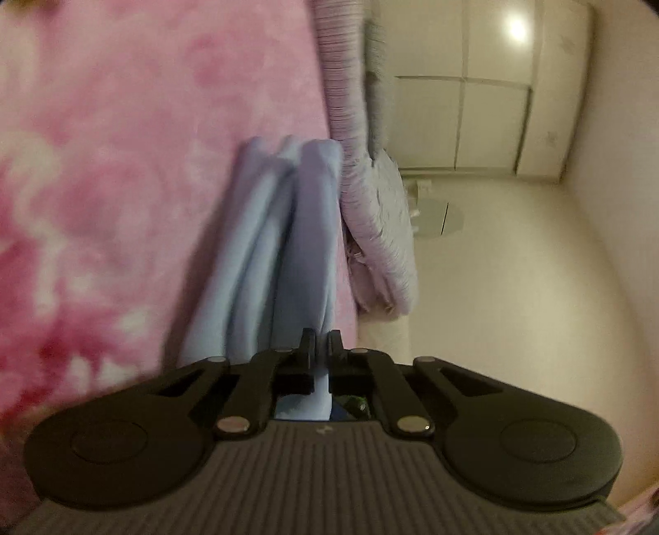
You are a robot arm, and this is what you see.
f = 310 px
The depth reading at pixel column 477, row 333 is 1.61 metres.
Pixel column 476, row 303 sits 1.72 metres from the camera.
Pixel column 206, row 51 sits 0.15 metres from the camera.
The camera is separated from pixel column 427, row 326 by 1.66 metres.
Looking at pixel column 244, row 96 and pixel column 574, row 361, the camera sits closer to pixel column 244, row 96.
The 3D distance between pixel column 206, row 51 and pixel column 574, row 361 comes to 2.22 metres.
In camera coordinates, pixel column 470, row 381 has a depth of 0.08 metres.
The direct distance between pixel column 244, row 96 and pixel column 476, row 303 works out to 1.83 metres.
